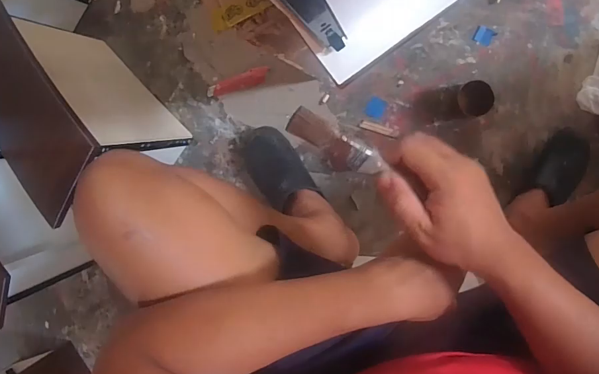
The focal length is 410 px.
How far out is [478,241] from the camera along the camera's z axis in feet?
1.033

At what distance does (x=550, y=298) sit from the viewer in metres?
0.315

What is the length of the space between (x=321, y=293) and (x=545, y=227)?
42.4 cm

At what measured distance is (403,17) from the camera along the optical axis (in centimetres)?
30.3

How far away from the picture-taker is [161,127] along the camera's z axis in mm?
766

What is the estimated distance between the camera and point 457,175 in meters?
0.316

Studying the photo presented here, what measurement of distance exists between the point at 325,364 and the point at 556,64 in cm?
69.9

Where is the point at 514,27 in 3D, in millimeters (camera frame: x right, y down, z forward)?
(431, -314, 690)

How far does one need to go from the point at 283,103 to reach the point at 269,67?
0.079 metres

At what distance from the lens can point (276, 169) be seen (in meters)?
0.799

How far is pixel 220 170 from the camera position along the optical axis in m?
0.887

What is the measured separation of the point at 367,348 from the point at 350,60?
331 millimetres

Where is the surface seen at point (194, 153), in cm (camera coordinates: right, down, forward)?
(-23.6, -7.0, 89.0)

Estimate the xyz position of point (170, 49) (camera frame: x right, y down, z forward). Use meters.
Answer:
(-0.306, -0.303, 0.870)

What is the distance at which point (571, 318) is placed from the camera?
313 mm

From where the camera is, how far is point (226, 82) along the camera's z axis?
0.835 m
